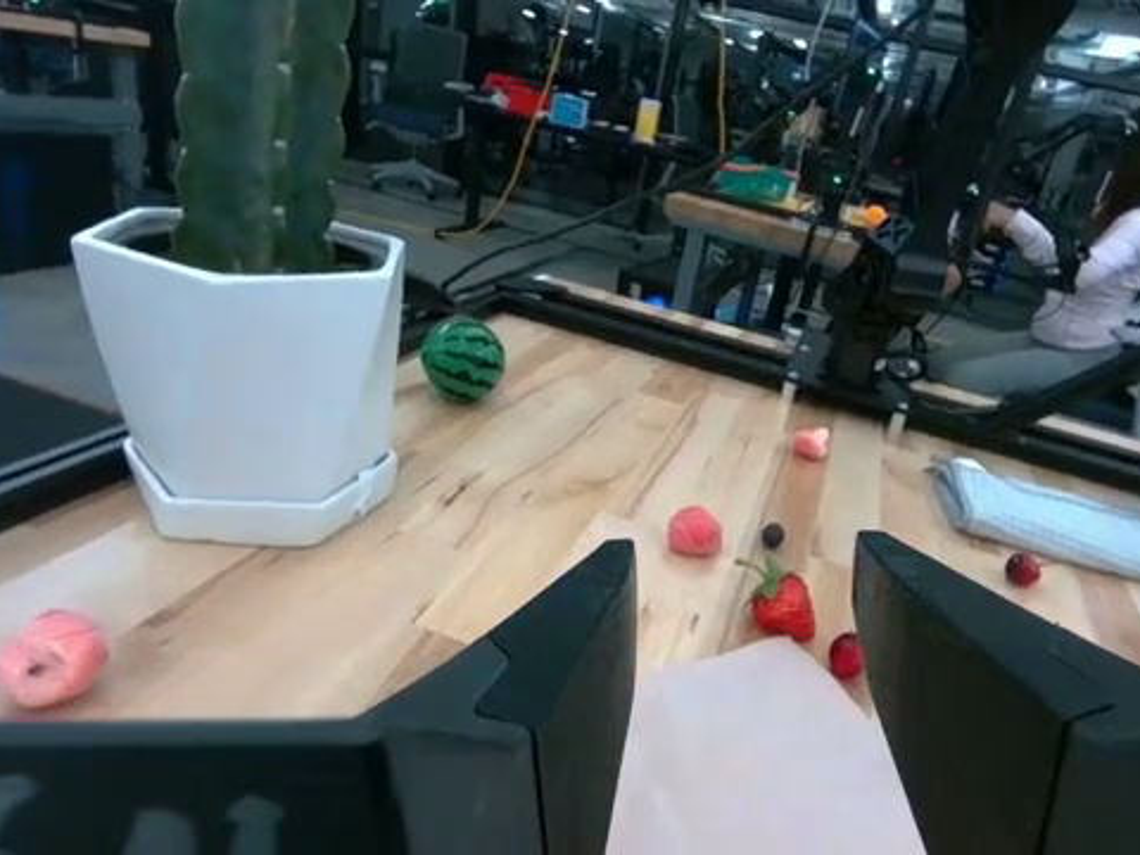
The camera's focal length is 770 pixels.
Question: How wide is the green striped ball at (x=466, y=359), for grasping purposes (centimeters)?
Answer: 6.0 cm

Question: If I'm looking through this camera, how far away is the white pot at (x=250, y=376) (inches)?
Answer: 13.3 in

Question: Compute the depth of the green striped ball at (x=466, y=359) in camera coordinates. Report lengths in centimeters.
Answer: 56.3 cm

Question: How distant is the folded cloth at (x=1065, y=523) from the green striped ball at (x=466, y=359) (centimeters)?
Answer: 46.1 cm

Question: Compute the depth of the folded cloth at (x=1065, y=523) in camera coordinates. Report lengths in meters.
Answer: 0.572 m

